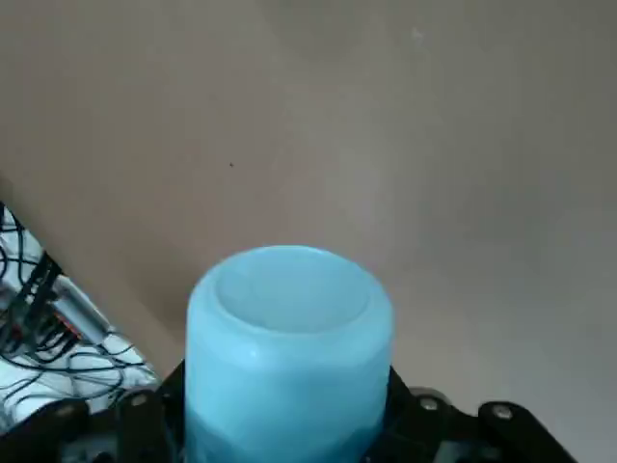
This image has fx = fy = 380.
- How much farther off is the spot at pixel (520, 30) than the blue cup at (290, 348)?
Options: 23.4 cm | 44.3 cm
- 23.4 cm
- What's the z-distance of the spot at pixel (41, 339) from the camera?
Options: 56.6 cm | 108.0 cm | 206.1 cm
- 56.6 cm
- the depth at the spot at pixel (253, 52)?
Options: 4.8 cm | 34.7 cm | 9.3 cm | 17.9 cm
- 34.7 cm
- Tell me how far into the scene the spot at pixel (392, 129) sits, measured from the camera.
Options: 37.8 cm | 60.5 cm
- 37.8 cm
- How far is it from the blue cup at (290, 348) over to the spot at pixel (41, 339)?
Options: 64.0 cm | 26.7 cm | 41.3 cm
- 64.0 cm
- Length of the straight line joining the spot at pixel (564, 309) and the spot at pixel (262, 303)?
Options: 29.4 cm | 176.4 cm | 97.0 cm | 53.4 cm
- 53.4 cm
